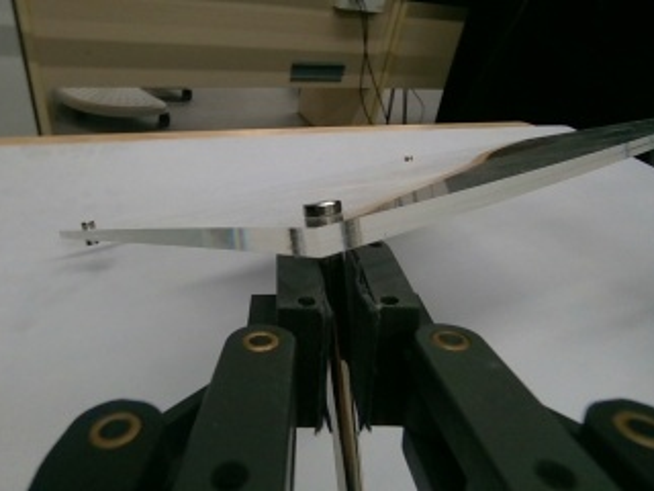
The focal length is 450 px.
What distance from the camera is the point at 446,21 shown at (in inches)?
68.65

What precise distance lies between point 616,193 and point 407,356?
547mm

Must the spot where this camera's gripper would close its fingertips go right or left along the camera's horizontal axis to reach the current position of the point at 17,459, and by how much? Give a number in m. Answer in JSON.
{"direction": "left", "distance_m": 0.125}

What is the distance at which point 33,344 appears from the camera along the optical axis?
0.698ft

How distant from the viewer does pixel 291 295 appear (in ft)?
0.273

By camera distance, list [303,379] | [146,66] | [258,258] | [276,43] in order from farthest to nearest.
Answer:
[276,43], [146,66], [258,258], [303,379]

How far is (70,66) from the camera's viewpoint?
118.6 centimetres

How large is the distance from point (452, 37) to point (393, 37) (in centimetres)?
28.8

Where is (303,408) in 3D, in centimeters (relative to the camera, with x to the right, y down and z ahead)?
(-0.4, 3.0, 8.0)

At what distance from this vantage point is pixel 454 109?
5.749 feet

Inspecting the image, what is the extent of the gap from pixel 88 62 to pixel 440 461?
144.9 cm

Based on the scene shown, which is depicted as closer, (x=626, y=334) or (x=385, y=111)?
(x=626, y=334)

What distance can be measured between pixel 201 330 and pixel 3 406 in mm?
98

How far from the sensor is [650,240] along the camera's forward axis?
44.3 cm

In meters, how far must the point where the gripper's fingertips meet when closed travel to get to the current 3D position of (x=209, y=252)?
0.201

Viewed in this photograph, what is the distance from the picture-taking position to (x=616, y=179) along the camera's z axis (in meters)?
0.560

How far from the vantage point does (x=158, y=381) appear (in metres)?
0.212

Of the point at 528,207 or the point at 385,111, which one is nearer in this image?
the point at 528,207

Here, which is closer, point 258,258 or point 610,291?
point 258,258

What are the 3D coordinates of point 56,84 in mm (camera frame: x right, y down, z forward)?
(-772, -459, 1191)

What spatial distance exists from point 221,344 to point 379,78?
5.564 feet

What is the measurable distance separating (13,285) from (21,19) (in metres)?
1.179

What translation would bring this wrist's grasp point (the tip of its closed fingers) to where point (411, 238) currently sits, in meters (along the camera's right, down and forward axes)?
(0.068, -0.013, 0.249)

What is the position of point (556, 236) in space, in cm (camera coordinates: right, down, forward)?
(20.3, -0.8, 41.5)

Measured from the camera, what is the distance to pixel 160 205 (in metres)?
0.331

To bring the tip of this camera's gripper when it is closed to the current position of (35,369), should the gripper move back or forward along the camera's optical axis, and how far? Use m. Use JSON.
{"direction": "forward", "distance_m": 0.088}

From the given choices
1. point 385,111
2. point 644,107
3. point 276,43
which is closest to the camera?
point 644,107
